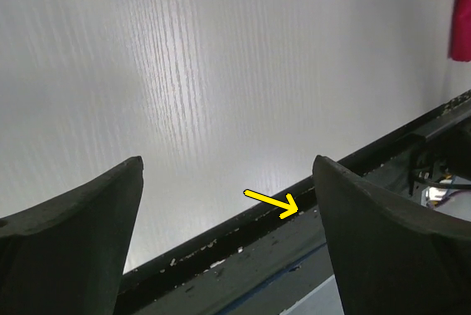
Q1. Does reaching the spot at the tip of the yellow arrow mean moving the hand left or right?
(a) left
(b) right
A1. b

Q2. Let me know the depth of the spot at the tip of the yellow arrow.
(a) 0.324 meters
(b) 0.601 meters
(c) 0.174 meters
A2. a

